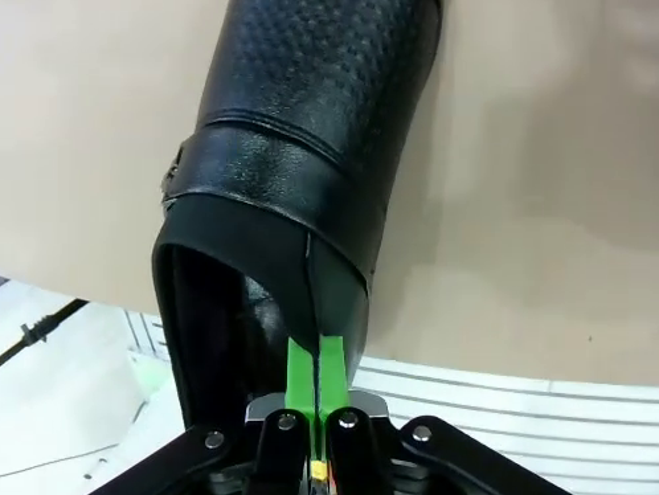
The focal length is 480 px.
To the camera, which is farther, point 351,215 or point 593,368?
point 593,368

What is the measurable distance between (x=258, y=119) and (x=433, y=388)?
15.03 inches

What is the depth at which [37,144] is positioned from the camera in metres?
0.309

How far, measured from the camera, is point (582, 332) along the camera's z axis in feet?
0.694

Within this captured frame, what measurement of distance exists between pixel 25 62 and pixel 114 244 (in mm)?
149

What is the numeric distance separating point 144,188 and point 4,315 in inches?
55.85

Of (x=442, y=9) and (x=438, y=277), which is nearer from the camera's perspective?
(x=442, y=9)

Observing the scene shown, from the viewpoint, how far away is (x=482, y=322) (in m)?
0.232

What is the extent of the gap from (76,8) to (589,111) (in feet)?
0.922

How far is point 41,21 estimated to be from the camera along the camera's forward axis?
0.830 feet

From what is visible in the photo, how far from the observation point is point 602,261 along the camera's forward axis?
0.192m

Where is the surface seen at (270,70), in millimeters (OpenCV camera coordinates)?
(-17, -50, 131)

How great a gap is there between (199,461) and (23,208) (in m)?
0.362

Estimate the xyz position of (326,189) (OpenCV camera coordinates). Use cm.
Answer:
(-0.1, -1.6, 13.1)

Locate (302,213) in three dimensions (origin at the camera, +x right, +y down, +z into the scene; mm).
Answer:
(-7, -9, 127)

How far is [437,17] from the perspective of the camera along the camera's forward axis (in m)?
0.164

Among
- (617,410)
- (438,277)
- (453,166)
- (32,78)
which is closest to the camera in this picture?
(453,166)

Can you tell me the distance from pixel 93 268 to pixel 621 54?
0.367m

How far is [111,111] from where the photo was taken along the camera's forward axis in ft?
0.865

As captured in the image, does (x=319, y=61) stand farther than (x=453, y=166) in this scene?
No

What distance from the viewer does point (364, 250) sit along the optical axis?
14.6 centimetres

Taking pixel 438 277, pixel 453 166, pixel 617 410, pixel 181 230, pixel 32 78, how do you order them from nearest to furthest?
pixel 181 230
pixel 453 166
pixel 438 277
pixel 32 78
pixel 617 410

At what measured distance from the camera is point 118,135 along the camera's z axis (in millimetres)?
271
